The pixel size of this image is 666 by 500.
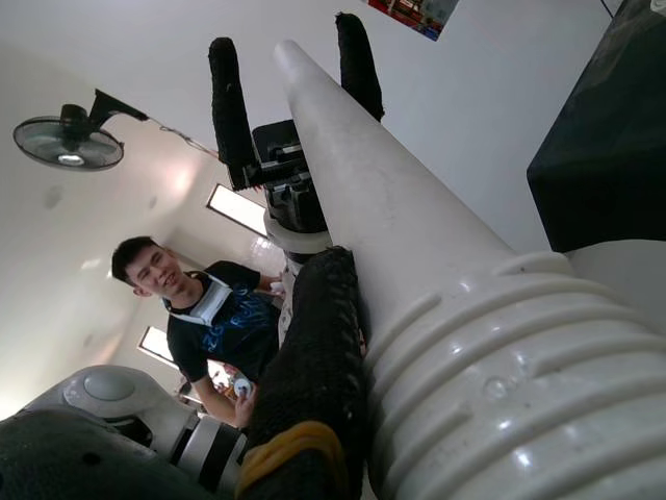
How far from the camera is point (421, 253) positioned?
80 millimetres

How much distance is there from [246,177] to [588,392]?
194 millimetres

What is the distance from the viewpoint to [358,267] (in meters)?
0.093

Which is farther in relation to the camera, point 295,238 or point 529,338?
point 295,238

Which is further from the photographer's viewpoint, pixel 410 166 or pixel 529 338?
pixel 410 166

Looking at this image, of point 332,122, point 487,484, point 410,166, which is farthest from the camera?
point 332,122

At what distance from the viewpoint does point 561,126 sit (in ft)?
1.476

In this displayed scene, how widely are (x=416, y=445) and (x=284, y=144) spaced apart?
23.6cm

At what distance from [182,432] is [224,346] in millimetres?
1095

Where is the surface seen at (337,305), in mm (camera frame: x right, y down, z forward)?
(1, 11, 76)

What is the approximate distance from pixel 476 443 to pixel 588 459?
0.049ft

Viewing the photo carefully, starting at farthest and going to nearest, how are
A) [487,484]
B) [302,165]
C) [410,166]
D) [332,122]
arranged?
[302,165] > [332,122] > [410,166] > [487,484]

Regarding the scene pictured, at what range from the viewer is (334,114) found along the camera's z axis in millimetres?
165

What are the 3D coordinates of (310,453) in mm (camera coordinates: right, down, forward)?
(-3, 31, 62)

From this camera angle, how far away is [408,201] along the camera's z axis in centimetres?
9.6

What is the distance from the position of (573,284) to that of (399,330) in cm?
3.3

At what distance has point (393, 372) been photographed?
0.244 ft

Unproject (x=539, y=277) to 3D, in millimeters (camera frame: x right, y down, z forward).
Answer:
(39, 6, 77)

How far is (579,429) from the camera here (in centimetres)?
6.1

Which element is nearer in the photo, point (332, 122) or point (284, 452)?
point (284, 452)

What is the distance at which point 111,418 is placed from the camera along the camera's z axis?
0.949 feet

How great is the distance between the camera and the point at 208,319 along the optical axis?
1283 millimetres

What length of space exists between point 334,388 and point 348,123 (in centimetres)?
10.5
